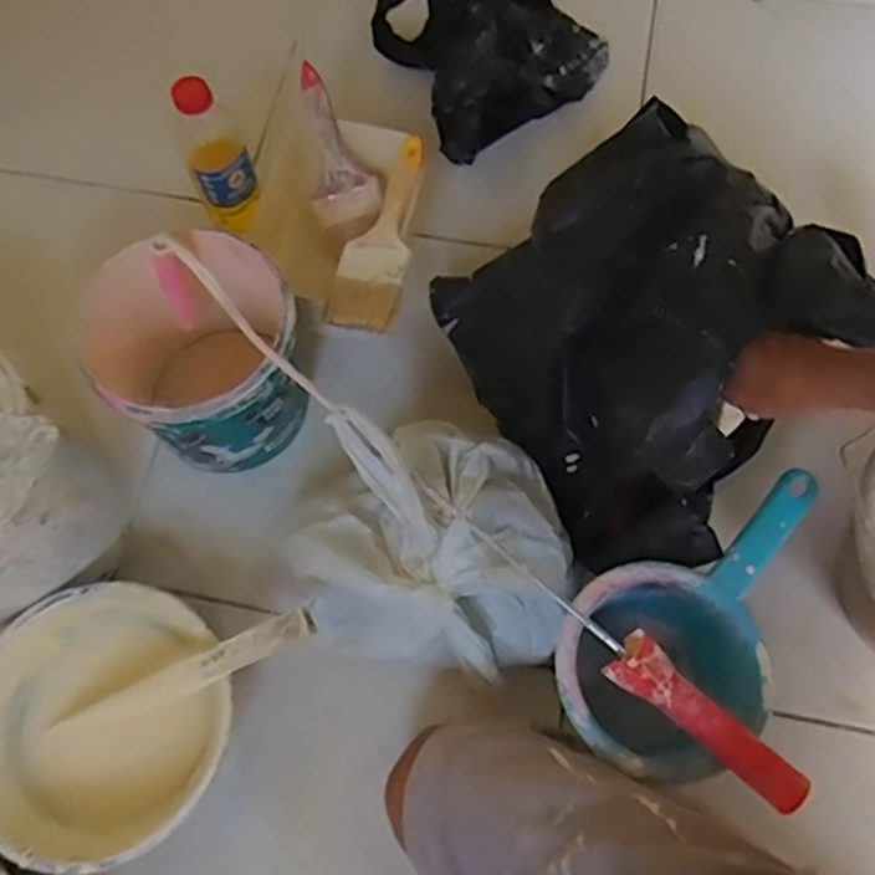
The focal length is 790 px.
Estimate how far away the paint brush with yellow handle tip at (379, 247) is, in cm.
70.7
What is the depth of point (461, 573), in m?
0.538
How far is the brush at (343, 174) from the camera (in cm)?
77.2
